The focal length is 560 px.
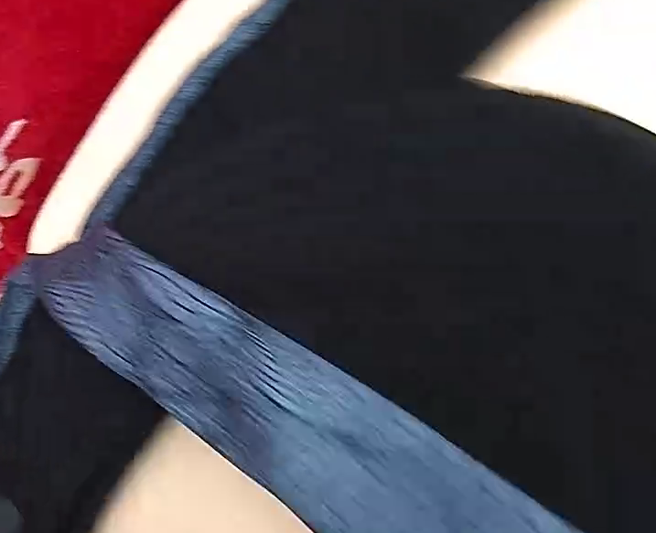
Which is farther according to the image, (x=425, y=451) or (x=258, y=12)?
(x=258, y=12)

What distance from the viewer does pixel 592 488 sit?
0.115m

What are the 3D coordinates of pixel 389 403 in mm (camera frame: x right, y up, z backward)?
(16, -36, -143)

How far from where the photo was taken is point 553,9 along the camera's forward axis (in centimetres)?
15.4

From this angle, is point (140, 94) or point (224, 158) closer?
point (224, 158)

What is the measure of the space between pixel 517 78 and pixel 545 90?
1.1 cm

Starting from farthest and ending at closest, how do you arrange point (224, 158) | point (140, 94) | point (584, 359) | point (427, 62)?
point (140, 94) > point (224, 158) > point (427, 62) > point (584, 359)

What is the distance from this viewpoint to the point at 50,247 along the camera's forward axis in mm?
346

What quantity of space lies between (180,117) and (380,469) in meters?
0.195

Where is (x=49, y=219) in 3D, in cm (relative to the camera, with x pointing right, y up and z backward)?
(-19.1, 4.2, -35.9)

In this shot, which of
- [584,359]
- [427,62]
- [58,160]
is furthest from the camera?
[58,160]

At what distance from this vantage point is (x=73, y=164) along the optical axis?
35.2 cm

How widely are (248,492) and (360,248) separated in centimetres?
8.8

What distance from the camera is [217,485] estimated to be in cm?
18.5

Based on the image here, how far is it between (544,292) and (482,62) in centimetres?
7.8

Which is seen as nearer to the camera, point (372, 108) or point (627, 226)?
point (627, 226)

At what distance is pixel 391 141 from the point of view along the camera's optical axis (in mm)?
178

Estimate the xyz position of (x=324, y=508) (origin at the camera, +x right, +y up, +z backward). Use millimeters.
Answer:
(-1, -68, -148)

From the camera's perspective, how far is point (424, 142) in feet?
0.559

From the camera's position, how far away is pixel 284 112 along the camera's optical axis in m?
0.212

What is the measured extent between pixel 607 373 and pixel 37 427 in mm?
301

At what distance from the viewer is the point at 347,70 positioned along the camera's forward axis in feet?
0.645
